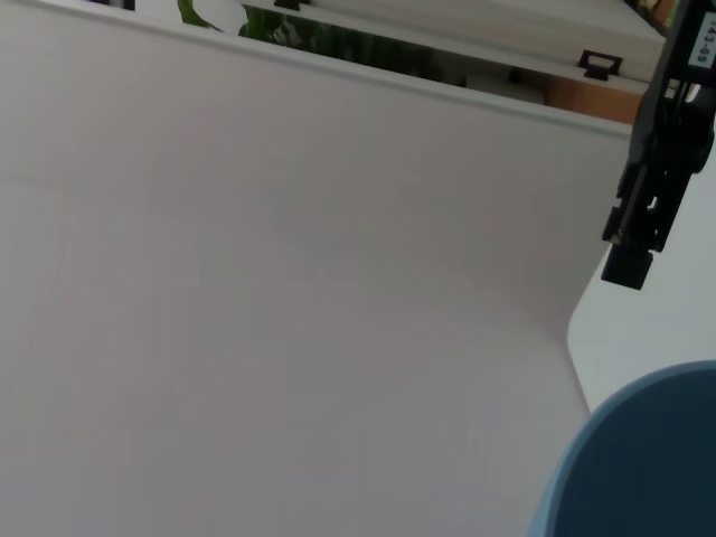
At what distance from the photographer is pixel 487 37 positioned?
176.1cm

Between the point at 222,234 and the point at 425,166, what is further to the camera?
the point at 425,166

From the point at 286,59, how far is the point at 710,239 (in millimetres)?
764

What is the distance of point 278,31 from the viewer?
2225 millimetres

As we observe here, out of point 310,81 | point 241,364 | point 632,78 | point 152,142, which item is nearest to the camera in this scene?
point 241,364

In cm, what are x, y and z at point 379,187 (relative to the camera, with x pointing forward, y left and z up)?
(88.9, -3.8, 11.0)

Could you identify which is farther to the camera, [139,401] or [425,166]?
[425,166]

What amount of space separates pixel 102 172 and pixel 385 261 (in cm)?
33.5

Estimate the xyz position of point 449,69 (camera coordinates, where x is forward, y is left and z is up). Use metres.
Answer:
(2.054, -0.296, 0.606)

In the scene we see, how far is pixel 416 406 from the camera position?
59.5 cm

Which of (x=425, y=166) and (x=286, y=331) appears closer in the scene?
(x=286, y=331)

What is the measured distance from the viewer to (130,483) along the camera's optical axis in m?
0.479

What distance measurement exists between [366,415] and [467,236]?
1.126ft

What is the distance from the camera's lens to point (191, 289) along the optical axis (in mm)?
658

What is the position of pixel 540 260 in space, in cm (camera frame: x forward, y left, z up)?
(83.8, -23.3, 1.4)

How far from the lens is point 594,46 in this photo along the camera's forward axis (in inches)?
70.37

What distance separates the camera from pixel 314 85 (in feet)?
3.504

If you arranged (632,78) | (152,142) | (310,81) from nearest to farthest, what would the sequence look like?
(152,142) → (310,81) → (632,78)

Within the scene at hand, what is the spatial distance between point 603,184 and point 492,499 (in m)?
0.658

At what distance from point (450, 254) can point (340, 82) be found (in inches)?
16.85

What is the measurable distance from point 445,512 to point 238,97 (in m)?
0.678

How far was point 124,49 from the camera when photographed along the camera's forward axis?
3.283 ft

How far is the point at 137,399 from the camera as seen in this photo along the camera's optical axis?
0.538m
